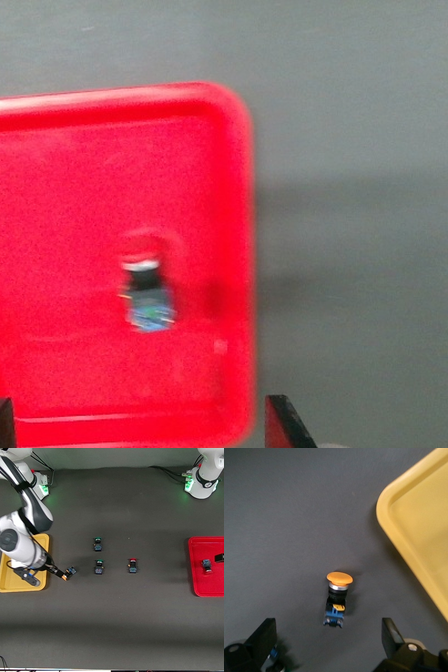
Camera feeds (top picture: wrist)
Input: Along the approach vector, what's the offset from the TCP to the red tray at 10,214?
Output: about 20.9 centimeters
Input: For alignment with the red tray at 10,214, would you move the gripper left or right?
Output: left
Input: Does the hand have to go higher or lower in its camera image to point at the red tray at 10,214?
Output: up
